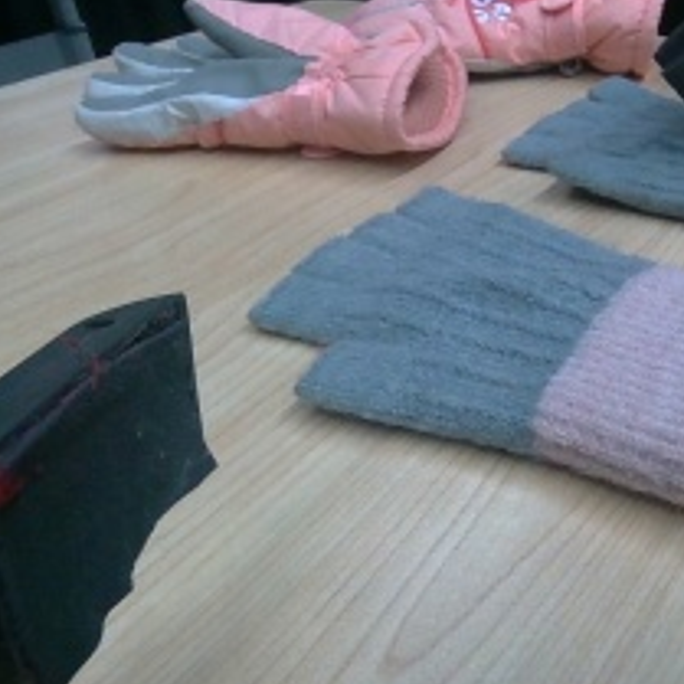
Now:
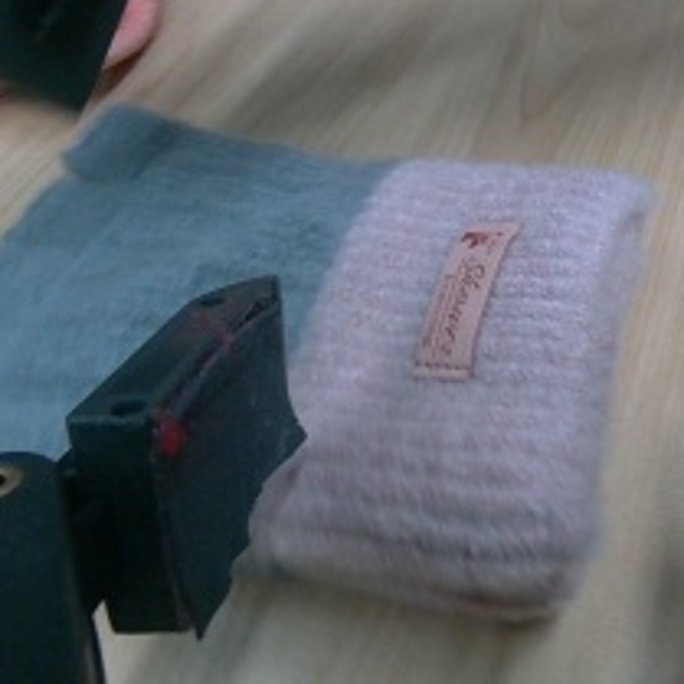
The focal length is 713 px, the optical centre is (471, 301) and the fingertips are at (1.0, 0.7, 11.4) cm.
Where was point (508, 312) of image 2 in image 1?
out of view
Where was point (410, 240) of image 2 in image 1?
[656, 309]
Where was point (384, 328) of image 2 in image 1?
[635, 353]
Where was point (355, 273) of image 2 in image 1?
[615, 317]
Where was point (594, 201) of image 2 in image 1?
out of view
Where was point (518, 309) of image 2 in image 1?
out of view
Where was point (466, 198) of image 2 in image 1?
out of view
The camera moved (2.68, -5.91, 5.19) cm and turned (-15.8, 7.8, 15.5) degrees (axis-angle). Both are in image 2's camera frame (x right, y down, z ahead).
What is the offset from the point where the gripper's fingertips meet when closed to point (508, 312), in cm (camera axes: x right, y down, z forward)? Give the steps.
Same point in image 1: out of view, so can't triangulate
Estimated depth ≈ 13.4 cm
Right of the camera = (x - centre x) · depth / focal length = (508 - 471) · 13.4 / 713 = 0.7 cm
Down from the camera = (y - centre y) · depth / focal length = (312 - 301) · 13.4 / 713 = 0.2 cm
Offset = (right, down, depth) - fingertips = (0.7, 0.2, 13.4) - (1.0, 0.7, 11.4) = (-0.3, -0.5, 2.0) cm
Would closing now pinch that exact spot? no
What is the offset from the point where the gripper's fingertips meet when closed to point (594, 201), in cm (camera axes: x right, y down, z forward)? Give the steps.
Same point in image 1: out of view, so can't triangulate
Estimated depth ≈ 15.4 cm
Right of the camera = (x - centre x) · depth / focal length = (594 - 471) · 15.4 / 713 = 2.7 cm
Down from the camera = (y - centre y) · depth / focal length = (201 - 301) · 15.4 / 713 = -2.2 cm
Offset = (right, down, depth) - fingertips = (2.7, -2.2, 15.4) - (1.0, 0.7, 11.4) = (1.7, -2.9, 4.0) cm
Would closing now pinch that exact spot? no
